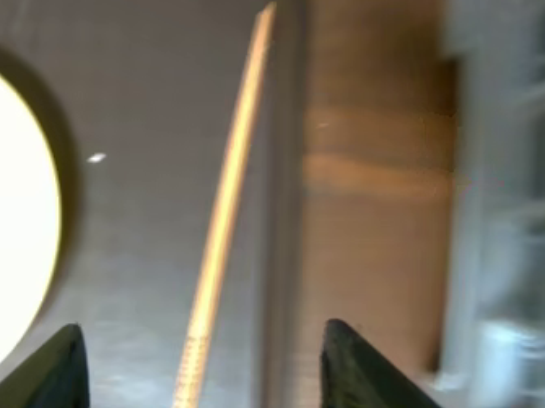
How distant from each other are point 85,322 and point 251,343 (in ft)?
0.275

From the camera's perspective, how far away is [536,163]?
191 millimetres

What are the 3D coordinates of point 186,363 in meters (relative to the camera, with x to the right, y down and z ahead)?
(-0.043, 0.078, 0.259)

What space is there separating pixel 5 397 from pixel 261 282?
0.655 ft

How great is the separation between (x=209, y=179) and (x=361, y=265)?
0.085 meters

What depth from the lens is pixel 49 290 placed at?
260mm

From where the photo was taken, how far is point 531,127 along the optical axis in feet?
0.636

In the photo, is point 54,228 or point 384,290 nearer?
point 54,228

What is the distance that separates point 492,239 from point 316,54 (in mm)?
120

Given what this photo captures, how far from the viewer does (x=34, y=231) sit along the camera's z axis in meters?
0.254

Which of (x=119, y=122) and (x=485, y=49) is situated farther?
(x=119, y=122)

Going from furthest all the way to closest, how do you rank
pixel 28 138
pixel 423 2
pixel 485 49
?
pixel 423 2, pixel 28 138, pixel 485 49

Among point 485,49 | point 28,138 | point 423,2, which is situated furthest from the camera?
point 423,2

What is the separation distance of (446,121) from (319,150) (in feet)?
0.204

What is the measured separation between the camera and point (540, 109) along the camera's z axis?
18.8cm

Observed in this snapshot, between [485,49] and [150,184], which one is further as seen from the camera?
[150,184]

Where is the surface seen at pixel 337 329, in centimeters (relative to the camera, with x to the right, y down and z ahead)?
(1.1, 2.1, 9.3)

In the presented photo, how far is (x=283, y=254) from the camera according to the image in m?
0.263

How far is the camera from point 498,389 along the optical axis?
0.664 feet

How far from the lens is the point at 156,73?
0.863 feet

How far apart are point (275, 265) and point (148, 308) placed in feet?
0.218

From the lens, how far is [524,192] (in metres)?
0.195

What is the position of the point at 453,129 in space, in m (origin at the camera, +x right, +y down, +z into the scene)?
(0.086, -0.037, 0.269)
